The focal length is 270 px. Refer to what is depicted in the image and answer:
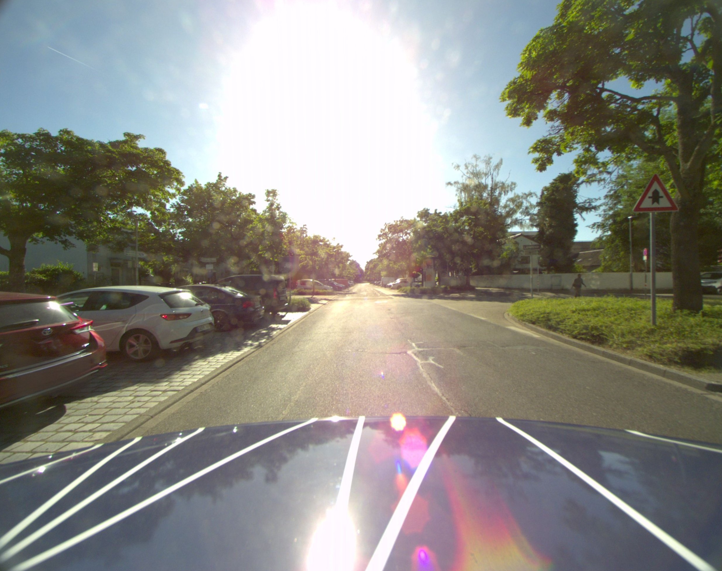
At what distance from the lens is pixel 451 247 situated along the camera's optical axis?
84.5 feet

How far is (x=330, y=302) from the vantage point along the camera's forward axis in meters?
19.9

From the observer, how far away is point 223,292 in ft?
28.3

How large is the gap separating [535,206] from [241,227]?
3733 centimetres

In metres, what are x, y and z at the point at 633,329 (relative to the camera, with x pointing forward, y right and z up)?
(5.58, 5.71, -0.92)

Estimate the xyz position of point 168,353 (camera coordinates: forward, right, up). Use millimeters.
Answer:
(5206, -3720, -1312)

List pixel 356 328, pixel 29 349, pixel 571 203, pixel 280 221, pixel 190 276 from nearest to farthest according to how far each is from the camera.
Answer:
pixel 29 349, pixel 356 328, pixel 280 221, pixel 571 203, pixel 190 276

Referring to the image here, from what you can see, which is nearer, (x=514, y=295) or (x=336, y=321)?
(x=336, y=321)

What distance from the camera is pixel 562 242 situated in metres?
27.4

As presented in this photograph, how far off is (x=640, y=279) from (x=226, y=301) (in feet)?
118

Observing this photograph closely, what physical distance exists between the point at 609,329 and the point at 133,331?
9.74 m

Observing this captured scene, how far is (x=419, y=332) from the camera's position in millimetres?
8037

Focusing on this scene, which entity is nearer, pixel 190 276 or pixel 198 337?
pixel 198 337

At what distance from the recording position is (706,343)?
15.5 feet

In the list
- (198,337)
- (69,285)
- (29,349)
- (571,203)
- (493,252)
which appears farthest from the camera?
(493,252)

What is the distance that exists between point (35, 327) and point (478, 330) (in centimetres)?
902

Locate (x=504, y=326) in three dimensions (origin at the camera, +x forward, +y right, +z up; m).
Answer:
(8.73, 4.68, -1.35)

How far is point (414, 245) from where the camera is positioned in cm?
3058

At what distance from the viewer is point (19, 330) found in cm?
307

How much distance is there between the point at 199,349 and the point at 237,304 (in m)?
1.86

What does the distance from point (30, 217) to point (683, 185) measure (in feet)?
64.8

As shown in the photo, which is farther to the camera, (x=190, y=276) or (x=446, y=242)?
(x=190, y=276)

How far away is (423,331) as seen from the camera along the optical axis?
321 inches
